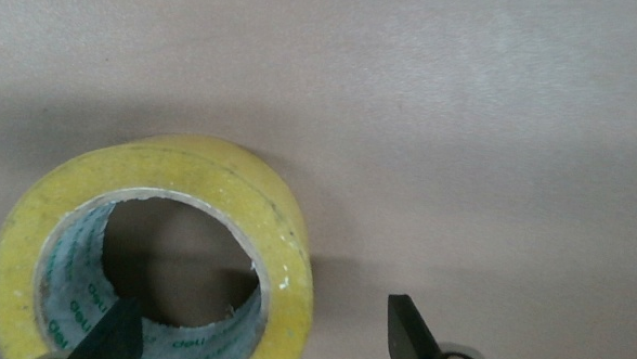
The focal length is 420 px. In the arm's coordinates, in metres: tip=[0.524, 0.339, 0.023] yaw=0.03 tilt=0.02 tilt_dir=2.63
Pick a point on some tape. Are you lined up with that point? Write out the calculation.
Tape: pixel (50, 290)
Where the gripper would land: (265, 304)
Error right in the picture ≈ -0.077 m
Error up in the picture ≈ 0.011 m
Picture right, in the arm's axes = (cos(yaw), sin(yaw)) = (cos(0.03), sin(0.03)) = (1.000, 0.030)
Picture up, in the arm's axes = (-sin(yaw), cos(yaw)) = (-0.030, 1.000)
Move = error right × picture right + error up × picture up = -0.077 × (1.000, 0.030) + 0.011 × (-0.030, 1.000) = (-0.077, 0.009) m
Goal = tip + move = (0.524, 0.339) + (-0.077, 0.009) = (0.447, 0.348) m
Distance to move = √((-0.077)² + 0.009²) = 0.078 m
Lined up (within 0.02 m)? 0.078 ≥ 0.02, so no
